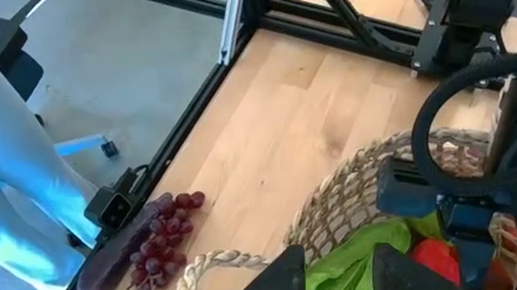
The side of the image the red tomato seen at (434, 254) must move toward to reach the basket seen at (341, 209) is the left.
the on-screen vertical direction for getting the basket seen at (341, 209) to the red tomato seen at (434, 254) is down
